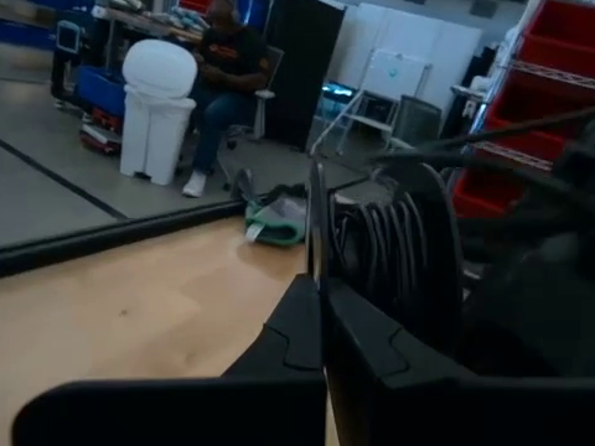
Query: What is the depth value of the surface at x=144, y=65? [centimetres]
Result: 248.8 centimetres.
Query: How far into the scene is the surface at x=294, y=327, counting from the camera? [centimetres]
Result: 7.4 centimetres.
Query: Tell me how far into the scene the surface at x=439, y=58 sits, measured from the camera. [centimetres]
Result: 442.4 centimetres.
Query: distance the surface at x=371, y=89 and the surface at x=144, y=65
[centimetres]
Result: 297.4 centimetres.
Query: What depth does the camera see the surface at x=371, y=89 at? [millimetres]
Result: 4762 millimetres.
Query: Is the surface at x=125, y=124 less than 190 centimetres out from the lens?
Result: No.
